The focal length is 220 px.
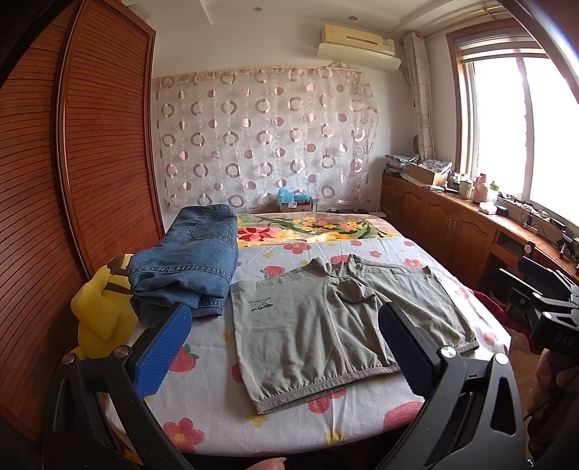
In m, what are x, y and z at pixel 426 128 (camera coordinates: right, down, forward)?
(1.372, -1.092, 1.604)

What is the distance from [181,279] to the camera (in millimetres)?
283

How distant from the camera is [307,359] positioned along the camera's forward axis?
0.856 feet

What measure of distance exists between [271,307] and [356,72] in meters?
2.311

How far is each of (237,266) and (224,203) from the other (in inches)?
69.41

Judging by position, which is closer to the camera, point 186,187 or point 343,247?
point 343,247

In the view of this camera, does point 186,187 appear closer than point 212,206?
No

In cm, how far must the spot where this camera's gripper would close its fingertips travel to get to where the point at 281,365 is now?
17.4

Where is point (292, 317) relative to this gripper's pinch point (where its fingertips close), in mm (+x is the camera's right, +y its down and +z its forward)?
(15, 83, 205)

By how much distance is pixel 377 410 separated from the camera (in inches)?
7.26

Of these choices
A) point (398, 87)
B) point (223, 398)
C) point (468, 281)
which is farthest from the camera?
point (398, 87)

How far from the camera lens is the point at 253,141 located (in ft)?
6.223

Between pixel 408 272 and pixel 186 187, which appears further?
pixel 186 187

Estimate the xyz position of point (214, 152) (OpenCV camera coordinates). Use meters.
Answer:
(-0.644, -0.839, 1.890)

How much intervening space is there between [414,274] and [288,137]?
1832mm

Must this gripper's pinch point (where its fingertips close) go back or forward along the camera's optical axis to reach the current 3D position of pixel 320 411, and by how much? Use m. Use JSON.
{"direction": "forward", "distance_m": 0.063}

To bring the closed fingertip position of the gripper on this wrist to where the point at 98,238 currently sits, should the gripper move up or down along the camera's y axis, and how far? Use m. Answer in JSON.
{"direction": "up", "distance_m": 0.050}

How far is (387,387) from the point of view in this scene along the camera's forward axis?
0.212m

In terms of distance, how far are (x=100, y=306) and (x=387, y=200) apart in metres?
2.305

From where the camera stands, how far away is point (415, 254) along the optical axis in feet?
1.639

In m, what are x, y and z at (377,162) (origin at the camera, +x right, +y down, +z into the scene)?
(0.954, -0.809, 2.013)

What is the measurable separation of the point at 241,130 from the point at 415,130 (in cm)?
178.1

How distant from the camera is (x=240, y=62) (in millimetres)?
1544

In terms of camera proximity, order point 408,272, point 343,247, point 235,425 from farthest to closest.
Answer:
point 343,247 > point 408,272 > point 235,425

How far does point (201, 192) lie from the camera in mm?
2039

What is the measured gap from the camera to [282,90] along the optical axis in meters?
1.711

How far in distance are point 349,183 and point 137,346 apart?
222.8 cm
